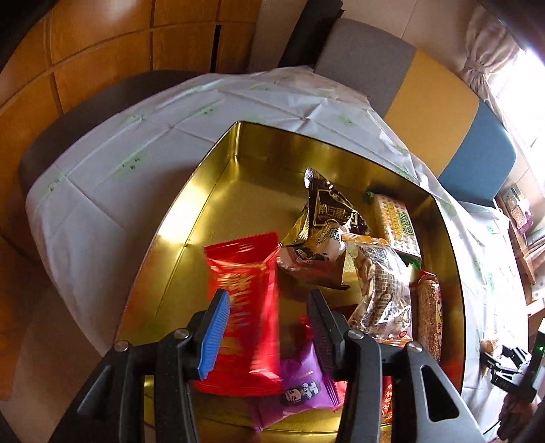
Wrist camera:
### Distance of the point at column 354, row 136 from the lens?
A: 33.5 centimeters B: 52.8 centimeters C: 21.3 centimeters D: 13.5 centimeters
A

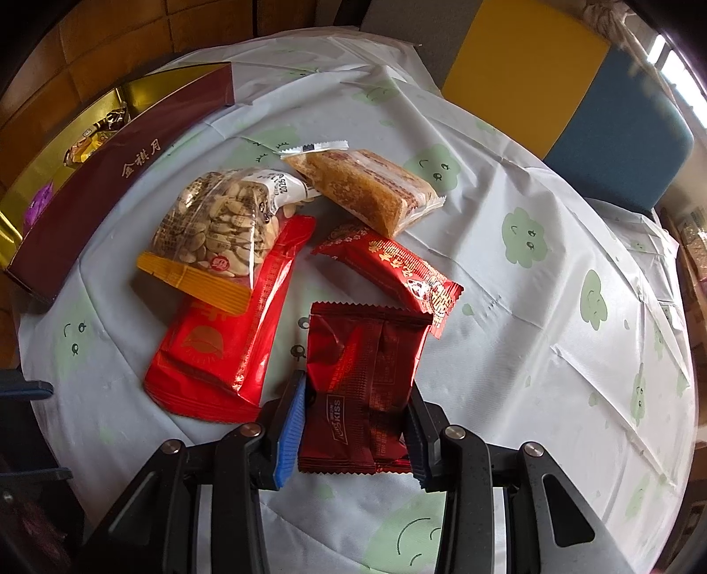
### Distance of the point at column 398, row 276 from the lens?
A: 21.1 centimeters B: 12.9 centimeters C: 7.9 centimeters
B

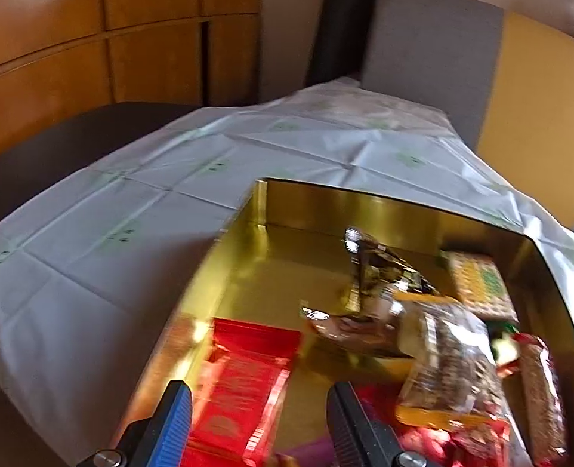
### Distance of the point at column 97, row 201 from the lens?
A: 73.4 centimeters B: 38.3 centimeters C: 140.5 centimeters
B

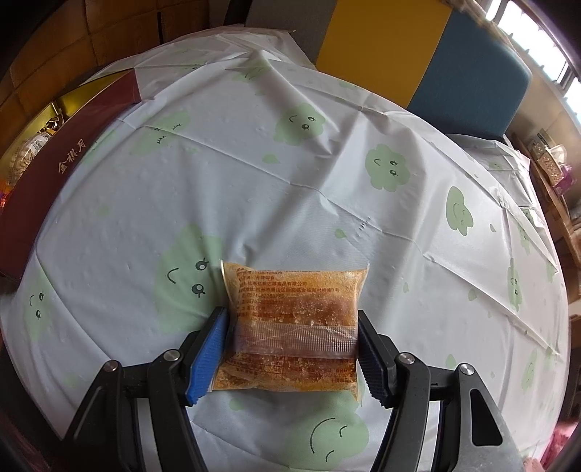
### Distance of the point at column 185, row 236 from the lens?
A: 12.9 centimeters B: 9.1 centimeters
A

